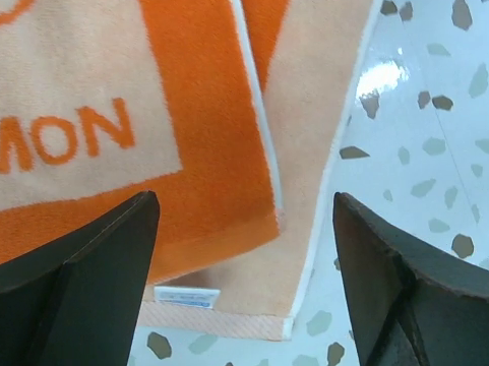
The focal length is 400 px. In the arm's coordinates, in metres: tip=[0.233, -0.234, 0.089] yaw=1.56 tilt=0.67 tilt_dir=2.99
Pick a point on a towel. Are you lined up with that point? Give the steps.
Towel: pixel (100, 67)
Spot straight below the gripper: (235, 159)
Error right in the image ~ -0.067 m
Error up in the image ~ 0.047 m
Image right, in the arm's axes = (cos(yaw), sin(yaw)) = (cos(1.56), sin(1.56)) = (0.011, 1.000)
Image up, in the arm's axes = (-sin(yaw), cos(yaw)) = (-1.000, 0.011)
Move = error right * image right + error up * image up = -0.067 * (0.011, 1.000) + 0.047 * (-1.000, 0.011) = (-0.048, -0.066) m
New position = tip + move = (0.233, -0.234) + (-0.048, -0.066) = (0.185, -0.300) m
Length of the move = sqrt((-0.048)**2 + (-0.066)**2) = 0.082 m
Lined up (within 0.02 m)? 0.082 >= 0.02, so no
